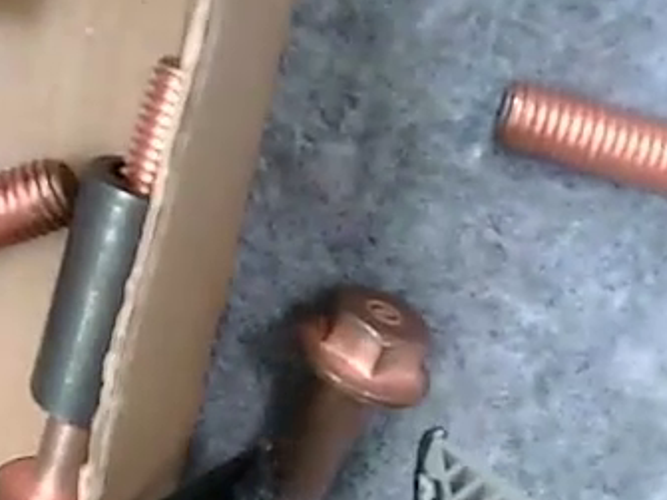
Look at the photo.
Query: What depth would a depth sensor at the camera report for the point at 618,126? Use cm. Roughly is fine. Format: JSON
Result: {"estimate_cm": 12}
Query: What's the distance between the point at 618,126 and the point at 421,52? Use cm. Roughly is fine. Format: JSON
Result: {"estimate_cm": 3}
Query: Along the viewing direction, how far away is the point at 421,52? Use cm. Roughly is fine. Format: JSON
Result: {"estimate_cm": 12}
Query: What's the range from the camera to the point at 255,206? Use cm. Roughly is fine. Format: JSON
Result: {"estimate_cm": 13}
